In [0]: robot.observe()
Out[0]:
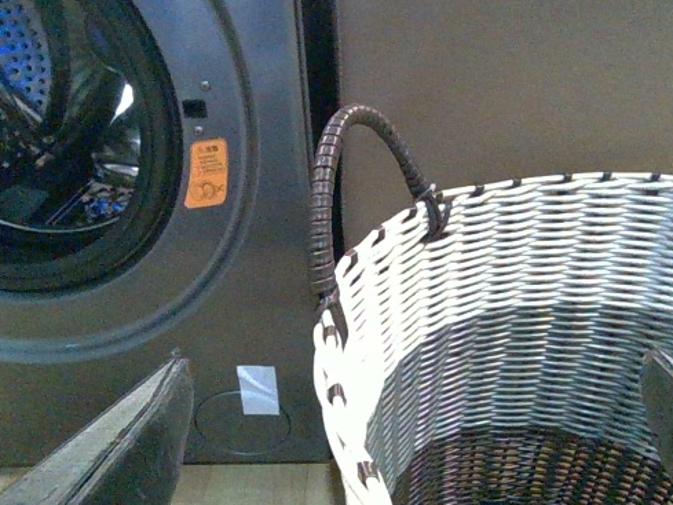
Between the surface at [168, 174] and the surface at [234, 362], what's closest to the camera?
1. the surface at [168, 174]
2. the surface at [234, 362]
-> 1.
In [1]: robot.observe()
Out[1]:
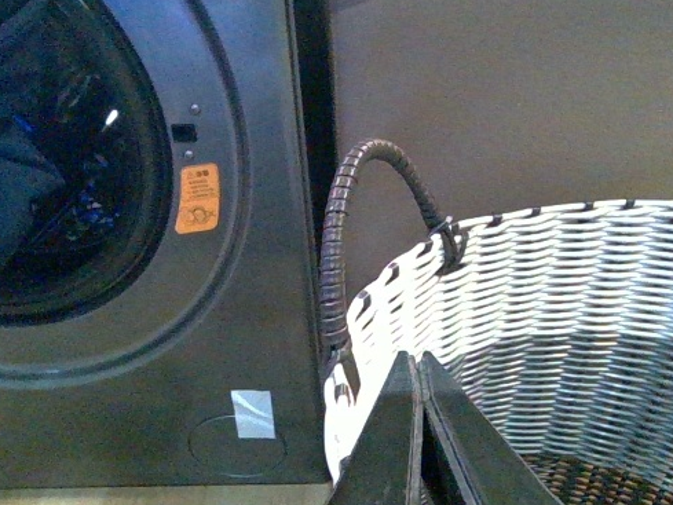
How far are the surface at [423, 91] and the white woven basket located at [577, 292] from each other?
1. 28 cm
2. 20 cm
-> 2.
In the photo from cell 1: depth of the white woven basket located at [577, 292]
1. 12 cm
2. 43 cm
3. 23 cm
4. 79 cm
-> 2.
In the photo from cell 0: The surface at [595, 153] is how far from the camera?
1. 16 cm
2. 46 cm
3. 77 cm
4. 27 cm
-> 2.
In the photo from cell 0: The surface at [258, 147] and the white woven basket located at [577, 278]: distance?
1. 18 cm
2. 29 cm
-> 2.
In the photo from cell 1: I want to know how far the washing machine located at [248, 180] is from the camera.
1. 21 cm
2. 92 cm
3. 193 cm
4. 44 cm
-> 4.
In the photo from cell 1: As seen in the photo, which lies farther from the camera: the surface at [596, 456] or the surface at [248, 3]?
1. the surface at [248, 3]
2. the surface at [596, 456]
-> 2.
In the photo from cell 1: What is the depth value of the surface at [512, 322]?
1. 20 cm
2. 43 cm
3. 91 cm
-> 2.
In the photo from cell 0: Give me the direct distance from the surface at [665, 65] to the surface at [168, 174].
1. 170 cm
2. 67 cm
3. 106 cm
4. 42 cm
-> 4.
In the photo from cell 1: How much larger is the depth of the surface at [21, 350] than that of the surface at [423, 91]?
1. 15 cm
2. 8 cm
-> 1.
